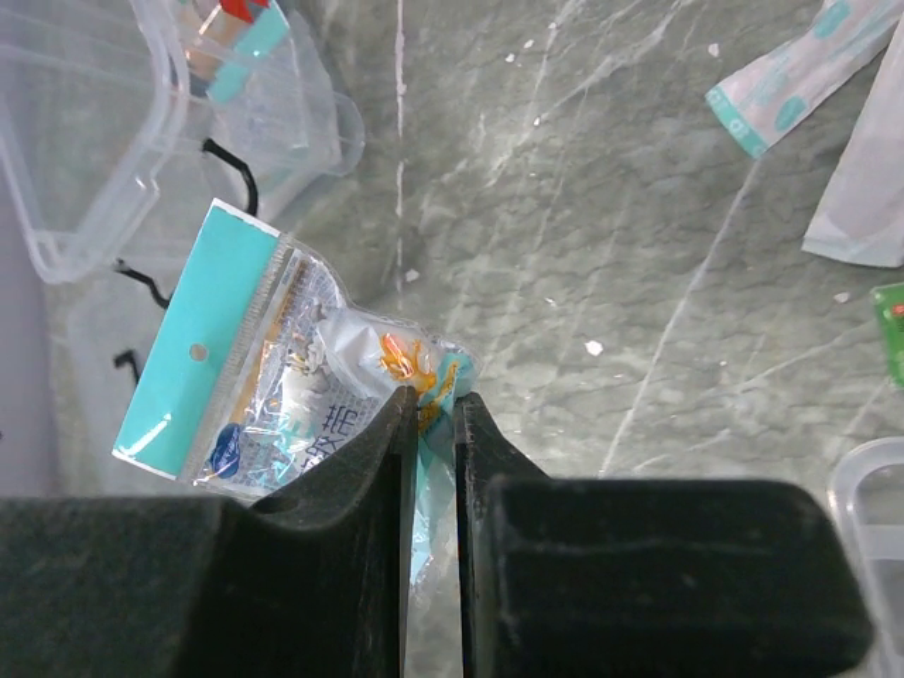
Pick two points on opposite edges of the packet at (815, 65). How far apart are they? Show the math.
Real size ≈ 2.3 cm
Endpoints: (794, 39), (835, 90)
Apparent size = √((835 - 794)² + (90 - 39)²) = 65 px
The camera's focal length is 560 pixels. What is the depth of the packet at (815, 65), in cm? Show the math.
Depth = focal length × real size / apparent size = 560 × 2.3 / 65 = 19.8 cm
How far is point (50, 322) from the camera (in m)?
0.597
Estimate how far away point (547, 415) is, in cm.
27.3
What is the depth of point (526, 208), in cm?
26.9
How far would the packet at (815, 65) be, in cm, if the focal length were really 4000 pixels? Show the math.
Depth = focal length × real size / apparent size = 4000 × 2.3 / 65 = 141.5 cm
